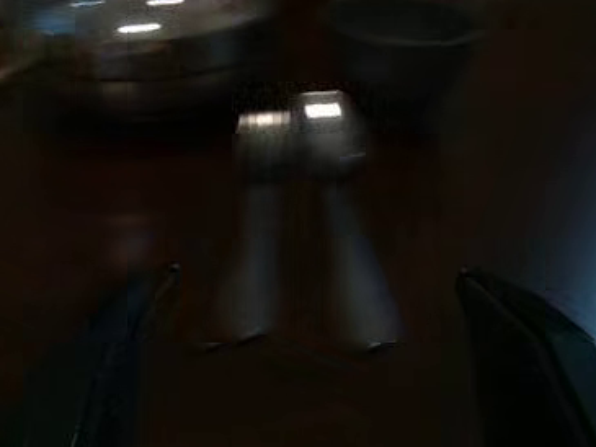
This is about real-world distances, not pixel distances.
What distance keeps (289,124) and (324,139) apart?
0.028 metres

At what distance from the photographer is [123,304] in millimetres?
93

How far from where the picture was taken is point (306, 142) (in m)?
0.336

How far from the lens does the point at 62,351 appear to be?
0.272 ft

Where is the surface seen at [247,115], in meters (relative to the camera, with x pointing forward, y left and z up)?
(0.375, 0.029, 0.062)

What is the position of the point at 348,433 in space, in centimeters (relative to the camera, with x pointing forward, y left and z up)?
(20.0, -1.5, -6.2)

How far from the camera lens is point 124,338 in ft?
0.282

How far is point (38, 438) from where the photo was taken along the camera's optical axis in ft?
0.226

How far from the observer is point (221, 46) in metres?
0.371

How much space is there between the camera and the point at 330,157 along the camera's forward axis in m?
0.331

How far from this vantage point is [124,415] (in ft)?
0.282

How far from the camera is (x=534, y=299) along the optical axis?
9.5cm

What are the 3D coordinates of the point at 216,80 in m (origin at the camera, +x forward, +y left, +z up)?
(0.376, 0.047, 0.082)
